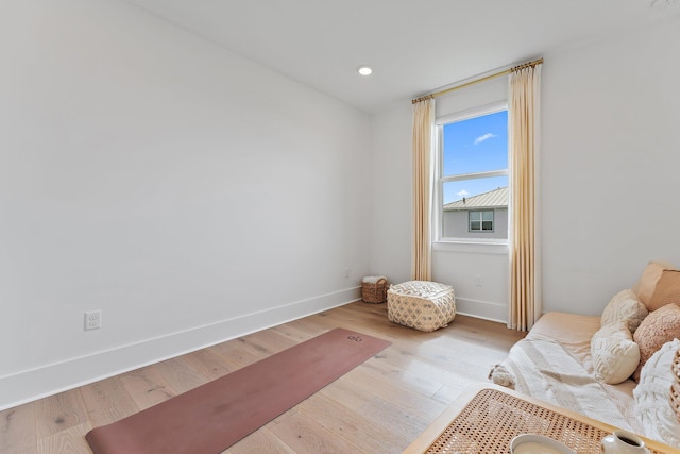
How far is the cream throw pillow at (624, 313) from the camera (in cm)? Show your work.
Endpoints: (631, 289), (602, 326)
Physical span ≈ 30.0 cm
Span in the image = √((631 − 602)² + (326 − 289)²) = 47 px
Focal length ≈ 290 px
Depth = focal length × physical span / span in the image = 290 × 30.0 / 47 = 185.1 cm
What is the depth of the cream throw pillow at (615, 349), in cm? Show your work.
Endpoints: (615, 322), (615, 384)
Physical span ≈ 32.2 cm
Span in the image = 384 − 322 = 62 px
Depth = focal length × physical span / span in the image = 290 × 32.2 / 62 = 150.6 cm
